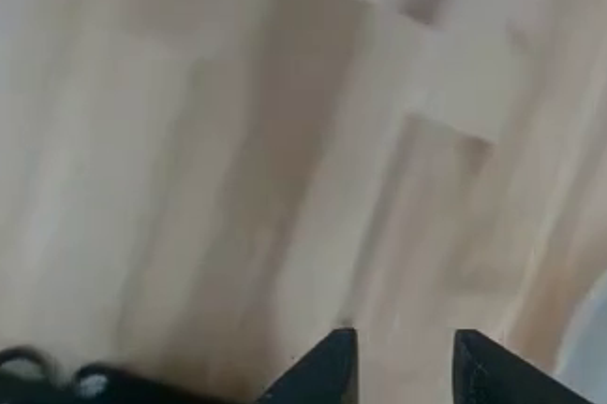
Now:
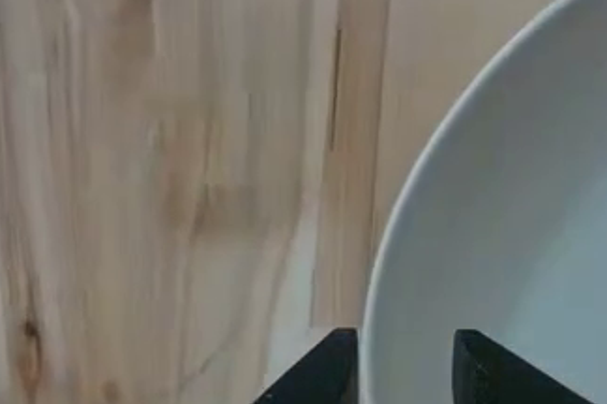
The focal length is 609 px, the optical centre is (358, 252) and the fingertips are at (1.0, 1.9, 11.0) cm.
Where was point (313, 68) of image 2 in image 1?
[547, 217]
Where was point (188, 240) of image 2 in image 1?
[455, 293]
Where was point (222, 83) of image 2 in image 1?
[500, 216]
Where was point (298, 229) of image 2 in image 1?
[514, 297]
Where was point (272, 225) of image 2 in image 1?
[501, 293]
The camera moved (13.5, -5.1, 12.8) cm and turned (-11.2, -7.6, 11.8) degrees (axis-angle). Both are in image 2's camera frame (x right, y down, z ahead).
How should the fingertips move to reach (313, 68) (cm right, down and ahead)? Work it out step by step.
In image 1: (547, 217)
Lens distortion: small
Without the rotation = (547, 217) rotated by (11.2, 7.6, -11.8) degrees = (624, 39)
Shift in x = 624 − 313 = 311 px
Pixels from centre = 624 − 358 = 266 px
Depth = (focal length × move right − pixels from centre × move ahead) / shift = (609 × 13.5 − 266 × 12.8) / 311 = (8221.5 − 3404.8) / 311 = 4816.7 / 311 = 15.5 cm
Right of the camera = (x − centre x) × depth / focal length = (313 − 358) × 15.5 / 609 = -1.1 cm
Down from the camera = (y − centre y) × depth / focal length = (68 − 252) × 15.5 / 609 = -4.7 cm
From the fingertips = (right, down, depth) − fingertips = (-1.1, -4.7, 15.5) − (1.0, 1.9, 11.0) = (-2.1, -6.6, 4.5) cm
If I closed now, would that point be between the fingertips? no
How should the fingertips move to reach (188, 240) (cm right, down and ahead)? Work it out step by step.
In image 1: (455, 293)
Lens distortion: small
Without the rotation = (455, 293) rotated by (11.2, 7.6, -11.8) degrees = (535, 143)
Shift in x = 535 − 188 = 347 px
Pixels from centre = 535 − 358 = 177 px
Depth = (focal length × move right − pixels from centre × move ahead) / shift = (609 × 13.5 − 177 × 12.8) / 347 = (8221.5 − 2265.6) / 347 = 5955.9 / 347 = 17.2 cm
Right of the camera = (x − centre x) × depth / focal length = (188 − 358) × 17.2 / 609 = -4.8 cm
Down from the camera = (y − centre y) × depth / focal length = (240 − 252) × 17.2 / 609 = -0.3 cm
From the fingertips = (right, down, depth) − fingertips = (-4.8, -0.3, 17.2) − (1.0, 1.9, 11.0) = (-5.8, -2.2, 6.2) cm
If I closed now, would that point be between the fingertips? no
